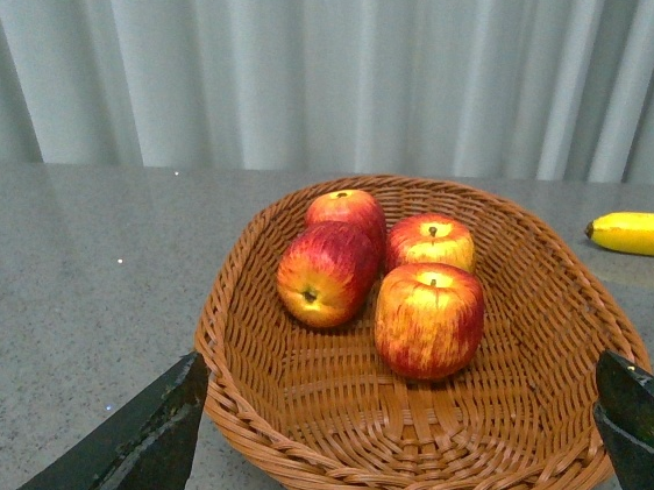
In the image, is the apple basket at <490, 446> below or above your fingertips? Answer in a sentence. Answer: The apple basket at <490, 446> appears below the fingertips in the image.
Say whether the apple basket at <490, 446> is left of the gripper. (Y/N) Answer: N.
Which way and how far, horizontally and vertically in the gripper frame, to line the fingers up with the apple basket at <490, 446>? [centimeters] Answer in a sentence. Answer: To line the gripper up with the apple basket at <490, 446> in its own frame, it should move 6.5 centimeters to the right and 13.8 centimeters down.
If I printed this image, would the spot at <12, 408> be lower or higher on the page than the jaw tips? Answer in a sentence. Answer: In the image, the spot at <12, 408> appears lower than the jaw tips.
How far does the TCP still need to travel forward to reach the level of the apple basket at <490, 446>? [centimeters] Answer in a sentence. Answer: Along where the gripper points, the separation between its tips and the apple basket at <490, 446> is 8.6 centimeters.
